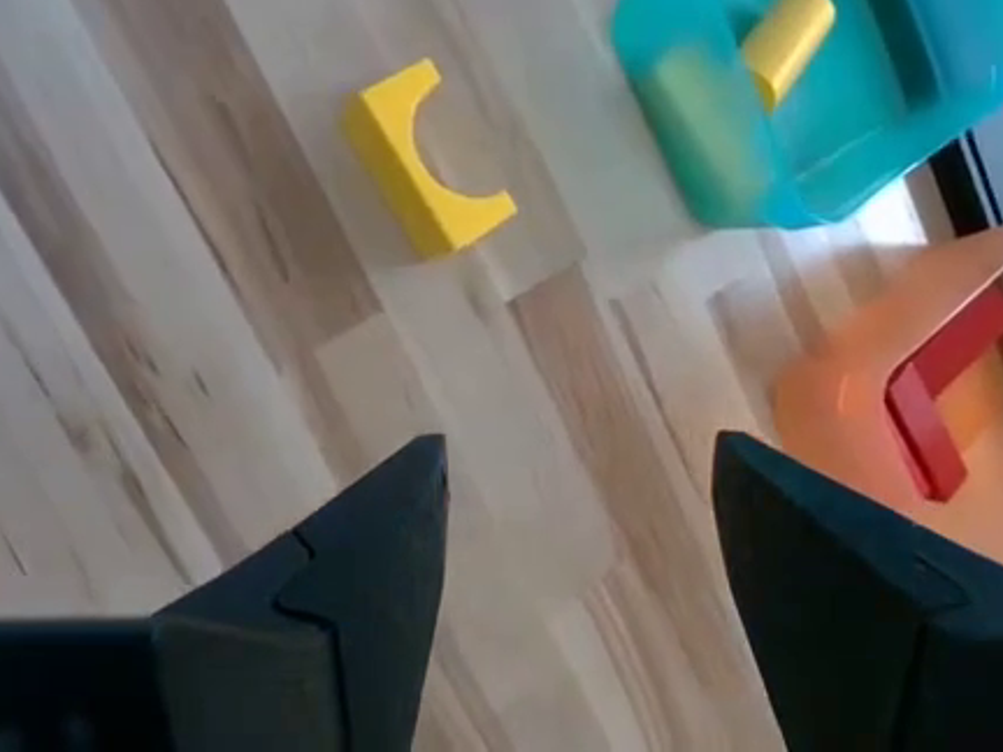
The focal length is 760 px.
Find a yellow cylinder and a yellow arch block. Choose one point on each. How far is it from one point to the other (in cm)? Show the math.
Yellow cylinder: pixel (785, 40), depth ≈ 33.1 cm
Yellow arch block: pixel (449, 219), depth ≈ 25.4 cm
Difference across the image ≈ 16.8 cm
Depth difference = 33.1 − 25.4 = 7.7 cm
Total distance = √(difference across the image² + depth difference²) = √(16.8² + 7.7²) = 18.5 cm
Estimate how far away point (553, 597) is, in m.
0.30
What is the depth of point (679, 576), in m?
0.33
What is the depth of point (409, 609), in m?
0.08
